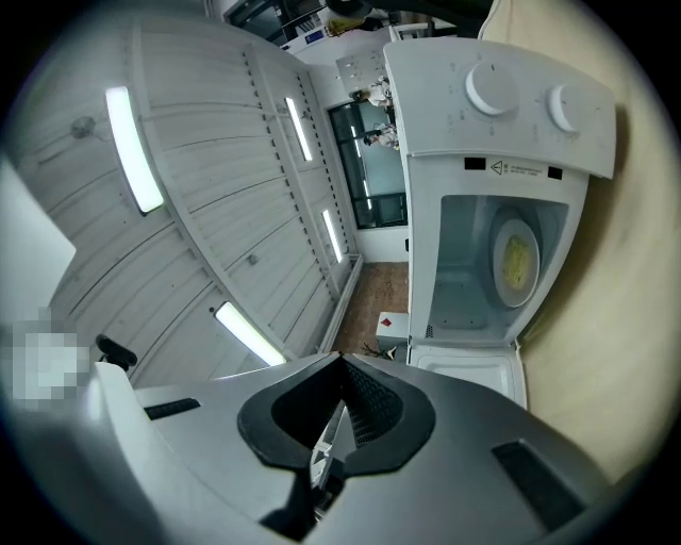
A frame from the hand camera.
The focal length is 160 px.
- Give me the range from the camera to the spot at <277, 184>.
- 230.6 centimeters
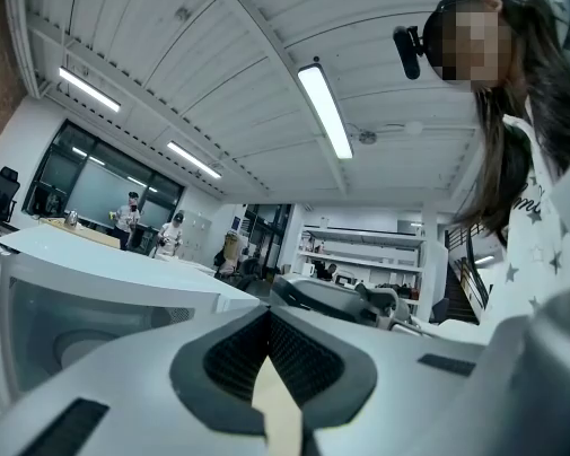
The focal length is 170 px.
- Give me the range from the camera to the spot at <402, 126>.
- 162.0 centimeters
